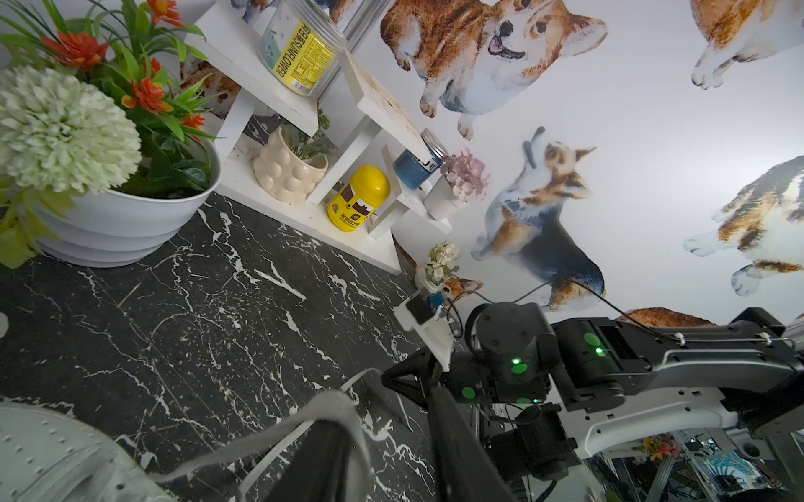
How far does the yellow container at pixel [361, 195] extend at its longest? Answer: close to 130 millimeters
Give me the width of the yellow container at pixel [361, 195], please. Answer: I'd say 67 millimeters.
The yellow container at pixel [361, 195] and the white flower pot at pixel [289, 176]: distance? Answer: Straight line: 125 millimeters.
